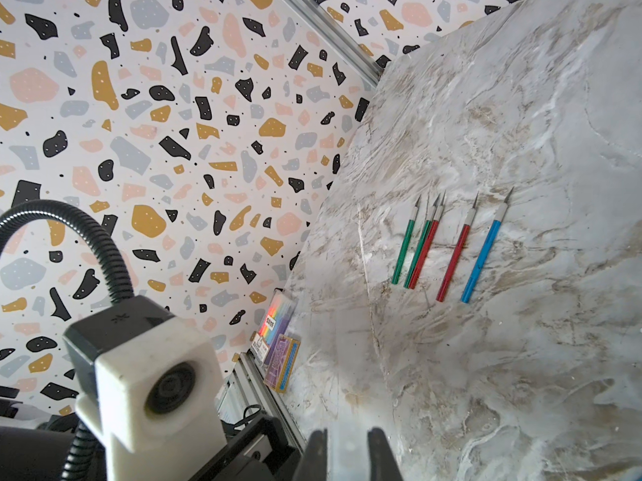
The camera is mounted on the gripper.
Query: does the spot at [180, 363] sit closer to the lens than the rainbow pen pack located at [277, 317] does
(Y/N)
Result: Y
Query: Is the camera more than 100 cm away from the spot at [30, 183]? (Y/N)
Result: N
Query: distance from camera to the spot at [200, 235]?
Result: about 75.1 cm
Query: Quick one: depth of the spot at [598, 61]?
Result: about 34.2 cm
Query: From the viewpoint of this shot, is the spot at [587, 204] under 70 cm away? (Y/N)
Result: Y
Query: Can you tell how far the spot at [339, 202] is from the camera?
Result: about 70.5 cm
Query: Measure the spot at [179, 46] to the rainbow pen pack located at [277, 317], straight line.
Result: about 53.5 cm
